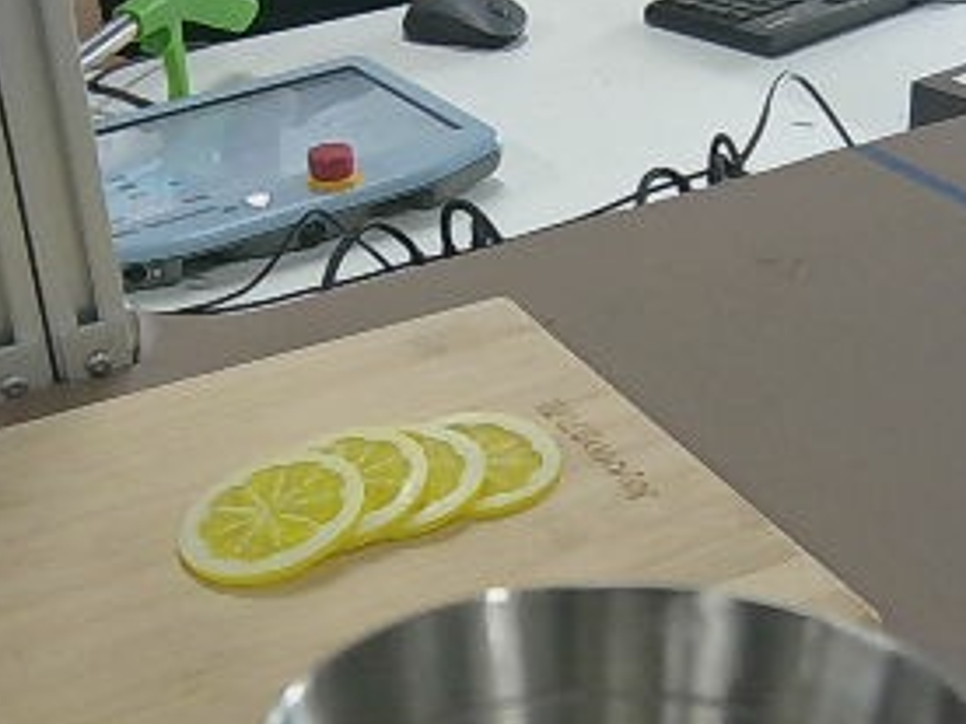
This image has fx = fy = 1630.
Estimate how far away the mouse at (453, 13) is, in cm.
131.5
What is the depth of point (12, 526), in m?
0.52
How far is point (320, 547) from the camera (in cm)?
48.1
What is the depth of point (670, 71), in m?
1.21
